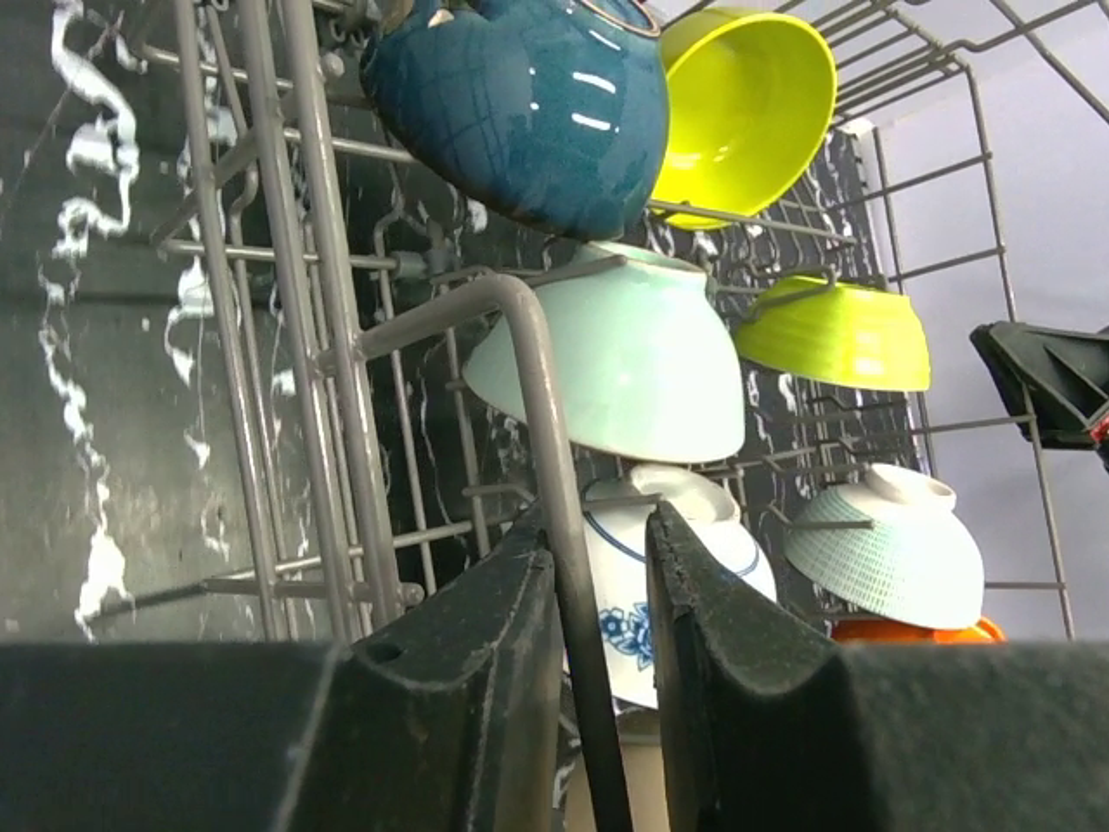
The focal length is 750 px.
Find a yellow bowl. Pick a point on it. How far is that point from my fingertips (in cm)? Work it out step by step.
Where the fingertips would meet: at (608, 512), depth ~ 14.9 cm
Yellow bowl: at (841, 337), depth ~ 39.1 cm
Forward = object depth - fingertip depth = 39.1 - 14.9 = 24.2 cm
Right of the fingertips ~ 11.8 cm
Down from the fingertips ~ -6.3 cm
Straight-line distance = sqrt(forward**2 + right**2 + down**2) = sqrt(24.2**2 + 11.8**2 + (-6.3)**2) = 27.7 cm
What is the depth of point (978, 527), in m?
0.806
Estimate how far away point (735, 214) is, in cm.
40.8
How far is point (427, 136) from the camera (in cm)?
26.3
